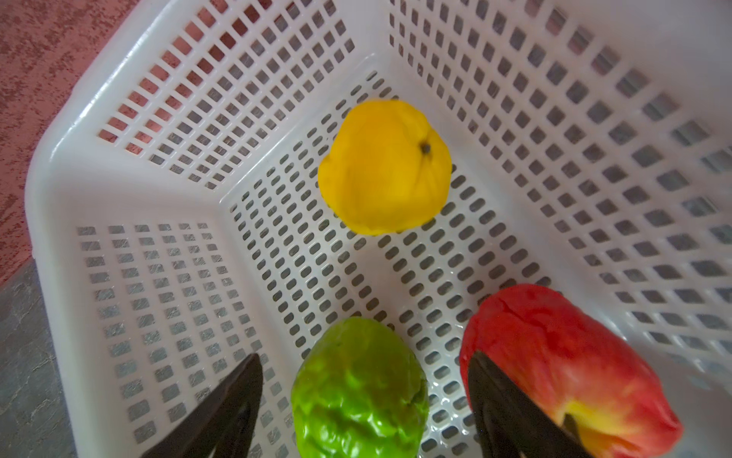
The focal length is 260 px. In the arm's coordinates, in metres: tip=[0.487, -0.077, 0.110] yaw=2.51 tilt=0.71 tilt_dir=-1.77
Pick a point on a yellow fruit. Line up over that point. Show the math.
Yellow fruit: pixel (402, 159)
Where the gripper would land: (388, 337)
Error right in the picture ≈ 0.013 m
Error up in the picture ≈ 0.086 m
Picture right, in the arm's axes = (cos(yaw), sin(yaw)) = (cos(2.51), sin(2.51)) = (-0.807, 0.590)
Picture up, in the arm's axes = (-sin(yaw), cos(yaw)) = (-0.590, -0.807)
Move = error right × picture right + error up × picture up = 0.013 × (-0.807, 0.590) + 0.086 × (-0.590, -0.807) = (-0.061, -0.062) m
Goal = tip + move = (0.487, -0.077) + (-0.061, -0.062) = (0.426, -0.139) m
Length of the move = √((-0.061)² + (-0.062)²) = 0.087 m
Lined up before moving (within 0.02 m)? 0.087 ≥ 0.02, so no
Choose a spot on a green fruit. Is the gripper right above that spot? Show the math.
Green fruit: pixel (359, 388)
Where the gripper would land: (388, 337)
Error right in the picture ≈ -0.008 m
Error up in the picture ≈ -0.016 m
Picture right, in the arm's axes = (cos(yaw), sin(yaw)) = (cos(2.51), sin(2.51)) = (-0.807, 0.590)
Picture up, in the arm's axes = (-sin(yaw), cos(yaw)) = (-0.590, -0.807)
Move = error right × picture right + error up × picture up = -0.008 × (-0.807, 0.590) + (-0.016) × (-0.590, -0.807) = (0.016, 0.008) m
Goal = tip + move = (0.487, -0.077) + (0.016, 0.008) = (0.503, -0.069) m
Length of the move = √(0.016² + 0.008²) = 0.018 m
Lined up (within 0.02 m)? 0.018 < 0.02, so yes
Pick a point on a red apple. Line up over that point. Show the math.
Red apple: pixel (575, 368)
Where the gripper would land: (388, 337)
Error right in the picture ≈ 0.073 m
Error up in the picture ≈ 0.002 m
Picture right, in the arm's axes = (cos(yaw), sin(yaw)) = (cos(2.51), sin(2.51)) = (-0.807, 0.590)
Picture up, in the arm's axes = (-sin(yaw), cos(yaw)) = (-0.590, -0.807)
Move = error right × picture right + error up × picture up = 0.073 × (-0.807, 0.590) + 0.002 × (-0.590, -0.807) = (-0.060, 0.041) m
Goal = tip + move = (0.487, -0.077) + (-0.060, 0.041) = (0.427, -0.036) m
Length of the move = √((-0.060)² + 0.041²) = 0.073 m
Lined up before moving (within 0.02 m)? 0.073 ≥ 0.02, so no
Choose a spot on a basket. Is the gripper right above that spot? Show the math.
Basket: pixel (199, 260)
Where the gripper would land: (388, 337)
Error right in the picture ≈ -0.148 m
Error up in the picture ≈ 0.041 m
Picture right, in the arm's axes = (cos(yaw), sin(yaw)) = (cos(2.51), sin(2.51)) = (-0.807, 0.590)
Picture up, in the arm's axes = (-sin(yaw), cos(yaw)) = (-0.590, -0.807)
Move = error right × picture right + error up × picture up = -0.148 × (-0.807, 0.590) + 0.041 × (-0.590, -0.807) = (0.095, -0.120) m
Goal = tip + move = (0.487, -0.077) + (0.095, -0.120) = (0.582, -0.197) m
Length of the move = √(0.095² + (-0.120)²) = 0.153 m
Lined up (within 0.02 m)? 0.153 ≥ 0.02, so no
